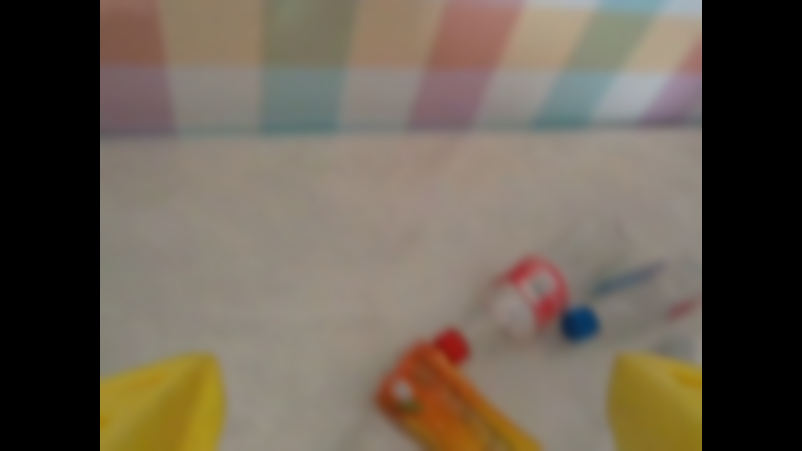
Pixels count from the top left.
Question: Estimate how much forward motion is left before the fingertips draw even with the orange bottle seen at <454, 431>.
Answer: 20.3 centimeters

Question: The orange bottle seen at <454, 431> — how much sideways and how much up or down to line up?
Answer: right: 3.1 centimeters, then down: 26.5 centimeters

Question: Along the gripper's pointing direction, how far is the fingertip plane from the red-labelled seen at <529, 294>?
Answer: 30.8 centimeters

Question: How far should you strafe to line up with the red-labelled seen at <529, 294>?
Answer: right: 10.3 centimeters

